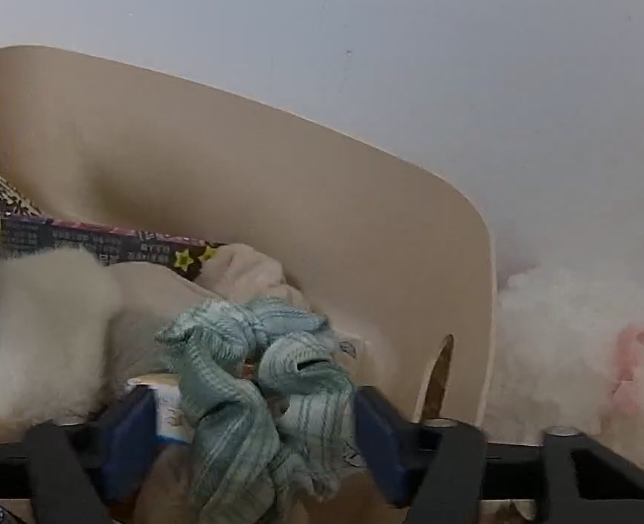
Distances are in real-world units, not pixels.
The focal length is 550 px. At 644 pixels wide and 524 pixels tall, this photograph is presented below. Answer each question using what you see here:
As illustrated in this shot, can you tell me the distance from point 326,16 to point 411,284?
0.136m

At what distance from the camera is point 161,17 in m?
0.256

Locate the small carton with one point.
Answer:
(162,403)

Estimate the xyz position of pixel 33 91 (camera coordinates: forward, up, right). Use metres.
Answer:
(0.243, 0.088, -0.145)

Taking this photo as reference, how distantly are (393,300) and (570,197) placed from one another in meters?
0.111

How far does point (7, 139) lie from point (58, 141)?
34mm

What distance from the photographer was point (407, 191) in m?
0.251

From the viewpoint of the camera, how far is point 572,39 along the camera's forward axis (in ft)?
0.744

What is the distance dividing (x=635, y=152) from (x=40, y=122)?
310 millimetres

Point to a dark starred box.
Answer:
(117,237)

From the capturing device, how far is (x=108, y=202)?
0.283 meters

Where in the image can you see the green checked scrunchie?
[259,380]

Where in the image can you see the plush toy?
(21, 342)

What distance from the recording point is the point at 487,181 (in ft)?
0.920

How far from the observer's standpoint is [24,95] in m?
0.244

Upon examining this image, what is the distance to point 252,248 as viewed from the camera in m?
0.292

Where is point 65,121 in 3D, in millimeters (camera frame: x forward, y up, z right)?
(252, 72, -129)

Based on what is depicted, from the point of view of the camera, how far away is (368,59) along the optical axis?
0.256 m
